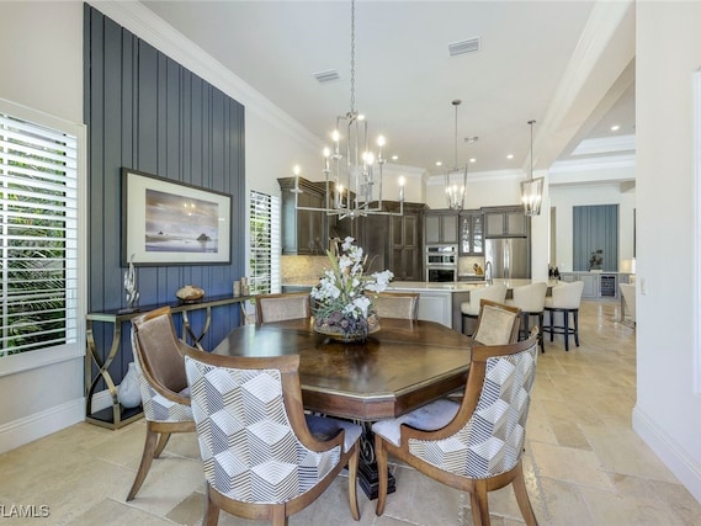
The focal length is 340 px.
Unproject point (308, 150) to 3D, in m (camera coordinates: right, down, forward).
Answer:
(-0.71, -1.92, 5.84)

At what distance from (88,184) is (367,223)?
5.37 meters

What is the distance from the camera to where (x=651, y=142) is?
2.21 m

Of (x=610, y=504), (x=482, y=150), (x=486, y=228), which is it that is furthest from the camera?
(x=486, y=228)

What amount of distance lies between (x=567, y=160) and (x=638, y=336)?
19.4 ft

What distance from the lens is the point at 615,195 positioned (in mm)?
9572

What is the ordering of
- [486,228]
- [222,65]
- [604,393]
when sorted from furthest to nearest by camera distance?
1. [486,228]
2. [222,65]
3. [604,393]

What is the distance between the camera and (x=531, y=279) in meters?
6.99

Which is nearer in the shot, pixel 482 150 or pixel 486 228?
pixel 482 150

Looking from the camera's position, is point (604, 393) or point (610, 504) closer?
point (610, 504)

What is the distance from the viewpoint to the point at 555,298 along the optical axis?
470cm

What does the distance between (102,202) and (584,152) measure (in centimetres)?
776

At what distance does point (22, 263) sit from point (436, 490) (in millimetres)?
2996

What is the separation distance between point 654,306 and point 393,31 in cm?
300

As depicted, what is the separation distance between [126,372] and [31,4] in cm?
275

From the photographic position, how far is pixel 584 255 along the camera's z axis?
10.1 meters

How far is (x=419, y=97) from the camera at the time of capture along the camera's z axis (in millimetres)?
4300

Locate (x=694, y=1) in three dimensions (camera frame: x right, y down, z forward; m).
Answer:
(1.80, -1.37, 1.74)

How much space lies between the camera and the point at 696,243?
177cm

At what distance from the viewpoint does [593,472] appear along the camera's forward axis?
1975 millimetres

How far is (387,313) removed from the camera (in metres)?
3.05

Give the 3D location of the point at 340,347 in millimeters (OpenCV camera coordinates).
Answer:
(-55, 492, 1967)
